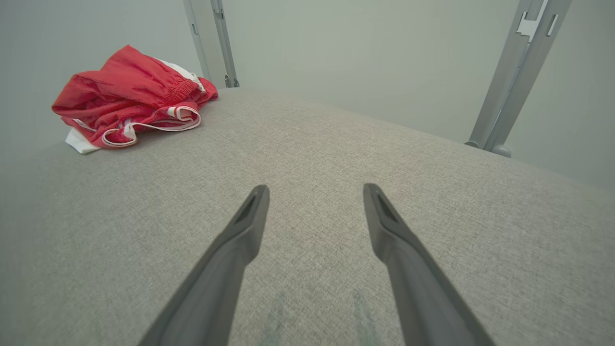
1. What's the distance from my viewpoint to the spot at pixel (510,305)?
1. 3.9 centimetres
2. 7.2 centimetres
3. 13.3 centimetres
3.
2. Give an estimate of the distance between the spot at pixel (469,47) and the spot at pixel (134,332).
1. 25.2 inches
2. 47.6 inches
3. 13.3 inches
1.
